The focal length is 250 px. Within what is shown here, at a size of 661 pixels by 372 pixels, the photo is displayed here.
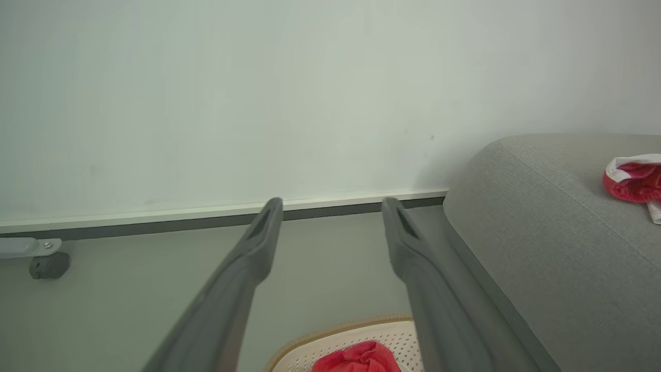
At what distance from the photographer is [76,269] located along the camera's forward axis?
0.52 m

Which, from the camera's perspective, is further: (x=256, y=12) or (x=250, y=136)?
(x=250, y=136)

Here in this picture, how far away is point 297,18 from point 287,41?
0.04 m

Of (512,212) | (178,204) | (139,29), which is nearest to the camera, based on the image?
(139,29)

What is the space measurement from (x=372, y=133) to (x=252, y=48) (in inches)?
11.92

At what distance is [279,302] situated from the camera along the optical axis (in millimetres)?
530

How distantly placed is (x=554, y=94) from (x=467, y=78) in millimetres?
308

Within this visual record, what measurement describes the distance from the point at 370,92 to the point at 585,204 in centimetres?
42.3

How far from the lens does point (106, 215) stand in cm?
55.2

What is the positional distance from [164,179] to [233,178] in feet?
0.47

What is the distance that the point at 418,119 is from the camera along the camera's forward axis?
0.59 m

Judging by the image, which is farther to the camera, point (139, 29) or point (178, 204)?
point (178, 204)

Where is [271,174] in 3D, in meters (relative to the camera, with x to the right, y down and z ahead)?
(-0.142, -0.054, 0.591)

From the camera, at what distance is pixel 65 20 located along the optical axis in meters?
0.33

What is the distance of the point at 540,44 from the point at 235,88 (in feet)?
2.21

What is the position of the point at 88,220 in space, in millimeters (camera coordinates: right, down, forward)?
(-550, 54, 537)

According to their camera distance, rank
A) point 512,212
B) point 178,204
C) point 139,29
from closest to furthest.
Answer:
point 139,29 < point 512,212 < point 178,204

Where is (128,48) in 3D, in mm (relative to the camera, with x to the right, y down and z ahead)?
(-323, -237, 377)

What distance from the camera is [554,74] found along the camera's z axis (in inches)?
23.68

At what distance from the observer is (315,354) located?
380 mm

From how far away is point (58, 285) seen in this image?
19.04 inches

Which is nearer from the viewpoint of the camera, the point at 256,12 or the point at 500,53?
the point at 256,12

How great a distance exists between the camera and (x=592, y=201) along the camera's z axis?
1.238 feet
